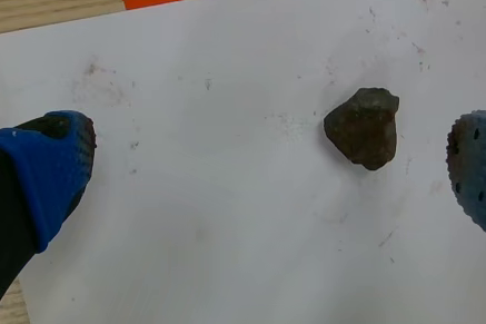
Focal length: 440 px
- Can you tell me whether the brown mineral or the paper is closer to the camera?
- The brown mineral.
